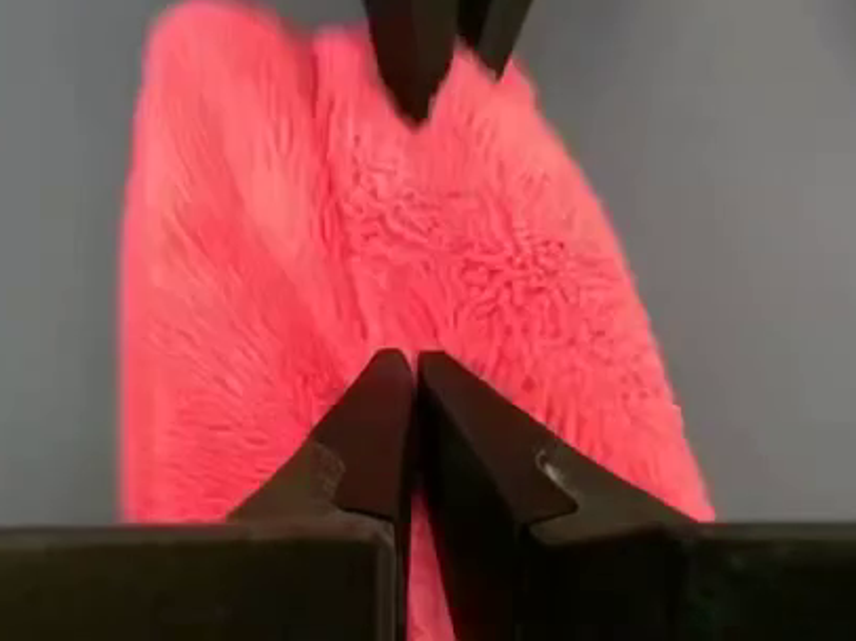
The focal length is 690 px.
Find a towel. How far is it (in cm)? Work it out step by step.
Pixel: (300, 243)
Edges: (120, 258), (622, 256)
Span in pixels = sqrt((622 - 120)**2 + (258 - 256)**2) = 502 px
Real span ~ 9.4 cm
Depth = focal length * real span / span in pixels = 690 * 9.4 / 502 = 12.9 cm
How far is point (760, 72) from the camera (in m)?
0.169
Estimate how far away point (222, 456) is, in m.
0.114
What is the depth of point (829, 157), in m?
0.162
